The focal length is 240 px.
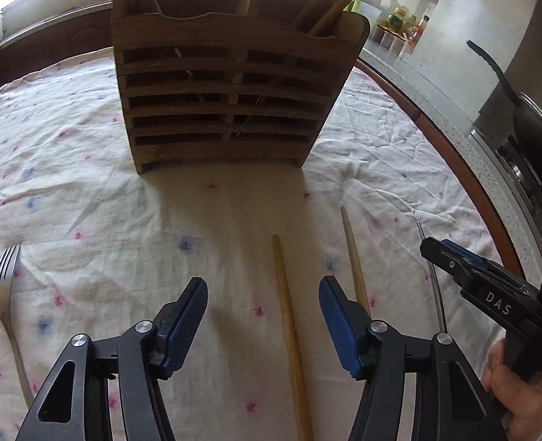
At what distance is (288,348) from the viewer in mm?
121

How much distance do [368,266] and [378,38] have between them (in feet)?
3.47

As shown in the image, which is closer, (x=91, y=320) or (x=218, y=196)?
(x=91, y=320)

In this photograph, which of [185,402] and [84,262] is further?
[84,262]

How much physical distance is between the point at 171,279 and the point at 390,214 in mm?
191

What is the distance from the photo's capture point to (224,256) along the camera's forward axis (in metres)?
0.14

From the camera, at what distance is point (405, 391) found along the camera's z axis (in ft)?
0.39

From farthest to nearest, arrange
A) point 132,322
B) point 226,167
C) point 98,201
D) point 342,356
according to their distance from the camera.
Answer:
point 226,167
point 98,201
point 132,322
point 342,356

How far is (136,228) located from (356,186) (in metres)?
0.18

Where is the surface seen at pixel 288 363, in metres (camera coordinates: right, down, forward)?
(0.011, 0.080, 0.117)

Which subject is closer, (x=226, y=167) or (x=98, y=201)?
(x=98, y=201)

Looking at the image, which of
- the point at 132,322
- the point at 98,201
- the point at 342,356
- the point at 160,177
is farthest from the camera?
the point at 160,177

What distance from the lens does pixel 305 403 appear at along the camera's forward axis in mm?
105

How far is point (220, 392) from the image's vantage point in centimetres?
9.9

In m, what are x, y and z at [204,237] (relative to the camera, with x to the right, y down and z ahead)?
(-0.042, 0.011, 0.146)

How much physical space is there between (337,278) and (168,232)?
0.380ft

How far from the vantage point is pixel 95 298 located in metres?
0.10

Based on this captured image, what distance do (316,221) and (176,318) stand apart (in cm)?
12.5

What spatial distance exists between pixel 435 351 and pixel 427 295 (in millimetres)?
137

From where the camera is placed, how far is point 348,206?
195 mm

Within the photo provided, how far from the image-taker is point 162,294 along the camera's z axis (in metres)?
0.12

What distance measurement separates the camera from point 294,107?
0.497 ft

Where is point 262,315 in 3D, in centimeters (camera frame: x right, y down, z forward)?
(-0.4, 5.5, 13.0)
